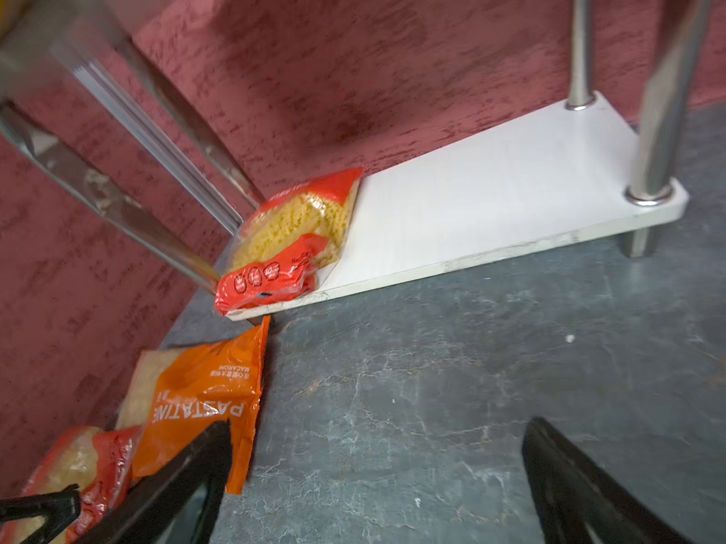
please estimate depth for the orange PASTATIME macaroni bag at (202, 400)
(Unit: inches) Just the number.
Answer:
14.4
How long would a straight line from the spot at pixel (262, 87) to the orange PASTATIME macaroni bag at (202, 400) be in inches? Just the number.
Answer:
17.8
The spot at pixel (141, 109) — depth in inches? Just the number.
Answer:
24.9
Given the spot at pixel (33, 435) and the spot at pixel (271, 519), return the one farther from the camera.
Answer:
spot at pixel (33, 435)
